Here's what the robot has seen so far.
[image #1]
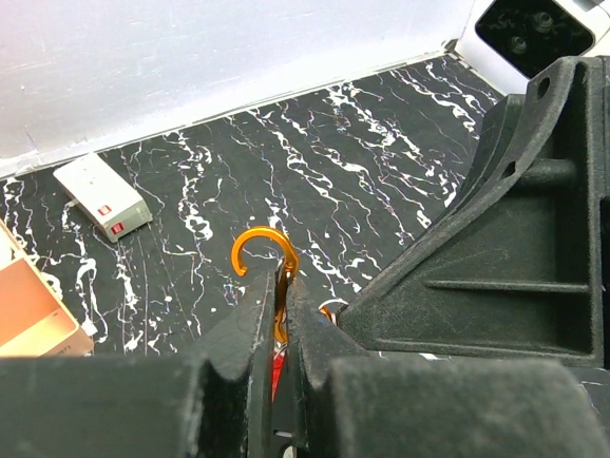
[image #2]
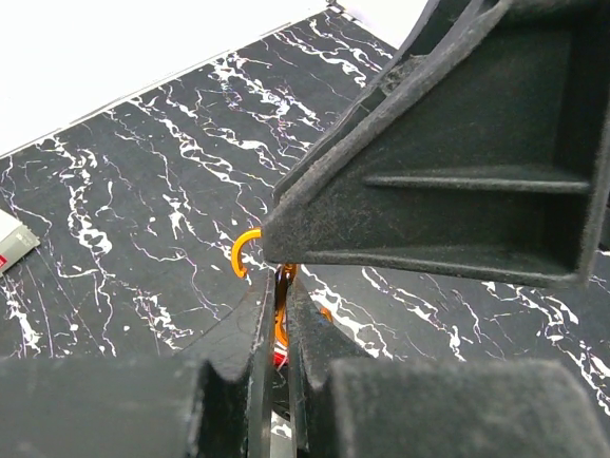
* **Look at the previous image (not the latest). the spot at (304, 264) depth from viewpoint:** 0.455 m.
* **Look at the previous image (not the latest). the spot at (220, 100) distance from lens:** 0.612 m.
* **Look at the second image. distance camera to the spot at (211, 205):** 0.466 m.
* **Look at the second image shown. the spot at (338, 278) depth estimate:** 0.427 m.
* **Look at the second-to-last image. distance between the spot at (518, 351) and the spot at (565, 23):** 0.130 m.
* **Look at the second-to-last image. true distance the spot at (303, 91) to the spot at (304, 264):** 0.328 m.
